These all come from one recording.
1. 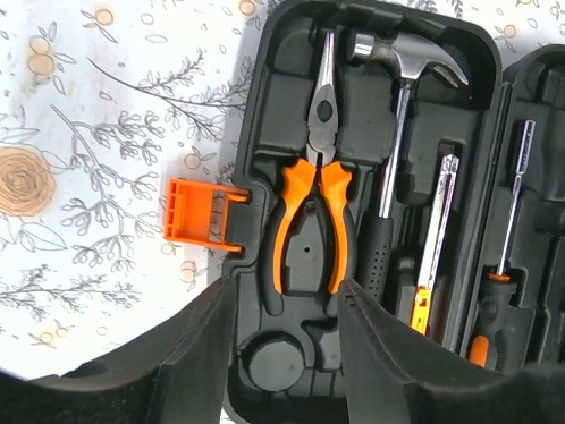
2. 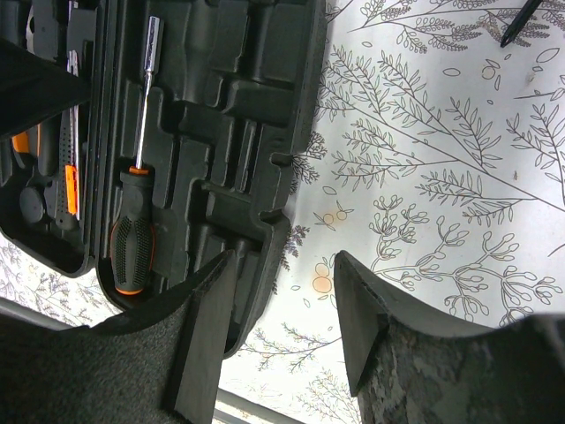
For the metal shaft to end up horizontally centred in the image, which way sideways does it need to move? right
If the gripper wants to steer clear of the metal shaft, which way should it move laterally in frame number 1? left
